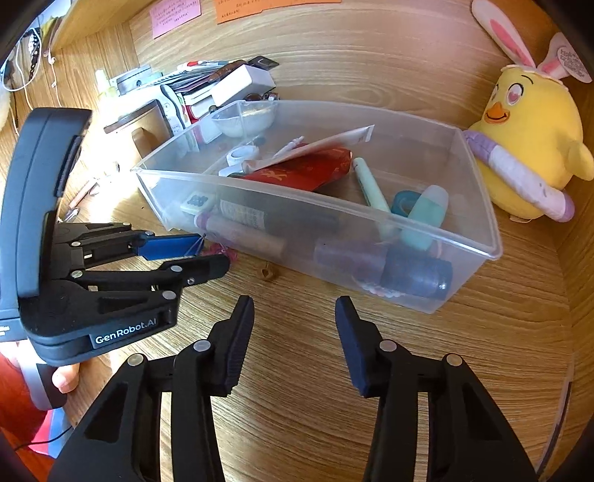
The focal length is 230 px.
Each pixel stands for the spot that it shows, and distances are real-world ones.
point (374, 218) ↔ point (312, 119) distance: 0.178 m.
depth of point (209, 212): 0.154 m.
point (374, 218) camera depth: 0.091 m.
